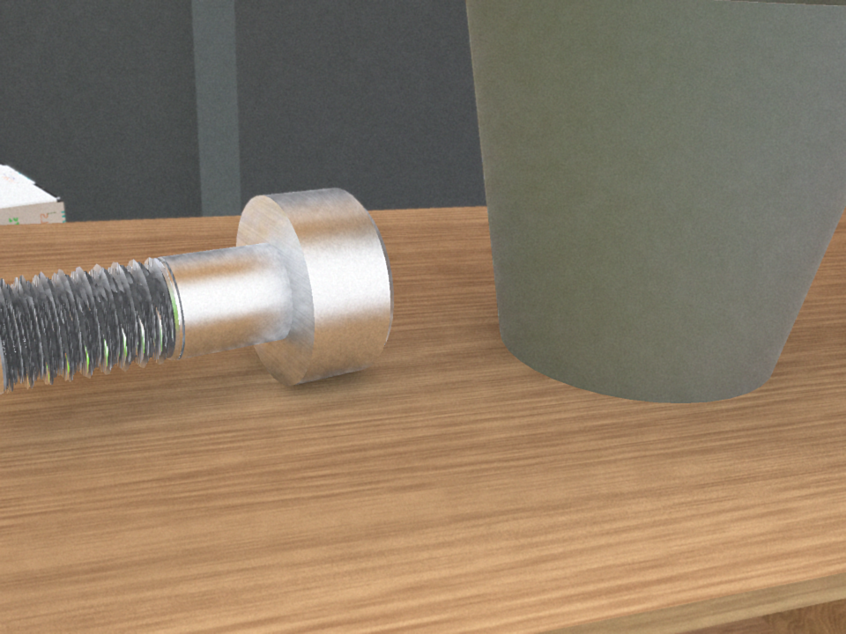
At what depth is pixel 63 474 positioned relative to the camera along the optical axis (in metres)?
0.144

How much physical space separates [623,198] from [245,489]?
83 millimetres

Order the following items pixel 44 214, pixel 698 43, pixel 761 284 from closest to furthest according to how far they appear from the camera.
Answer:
pixel 698 43, pixel 761 284, pixel 44 214

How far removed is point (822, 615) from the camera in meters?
0.388

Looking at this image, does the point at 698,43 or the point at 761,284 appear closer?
the point at 698,43

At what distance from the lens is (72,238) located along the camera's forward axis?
0.260 metres

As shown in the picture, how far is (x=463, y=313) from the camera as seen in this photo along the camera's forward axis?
21.8cm

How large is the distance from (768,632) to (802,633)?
20 millimetres

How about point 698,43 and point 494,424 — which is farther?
point 494,424

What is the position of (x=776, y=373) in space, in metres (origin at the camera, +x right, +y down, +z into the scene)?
(0.078, 0.013, 0.194)

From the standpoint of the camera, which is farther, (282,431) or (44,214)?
(44,214)

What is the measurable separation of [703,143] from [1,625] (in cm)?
12.8

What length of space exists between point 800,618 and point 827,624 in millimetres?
17

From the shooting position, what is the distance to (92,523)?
0.132 m

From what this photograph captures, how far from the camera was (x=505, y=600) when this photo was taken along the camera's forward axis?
0.121 m

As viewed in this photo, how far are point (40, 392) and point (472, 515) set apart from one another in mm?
90

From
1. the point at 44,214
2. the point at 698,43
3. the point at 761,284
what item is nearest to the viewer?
the point at 698,43

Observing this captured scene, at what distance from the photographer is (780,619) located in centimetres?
41.5

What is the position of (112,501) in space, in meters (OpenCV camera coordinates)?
(-0.049, 0.029, 0.138)

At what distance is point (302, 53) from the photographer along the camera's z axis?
3.768 ft

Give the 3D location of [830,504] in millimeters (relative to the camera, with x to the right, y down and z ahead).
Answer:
(68, 31, 146)

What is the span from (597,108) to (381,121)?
44.53 inches

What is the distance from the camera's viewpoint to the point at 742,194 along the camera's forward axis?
0.154 m
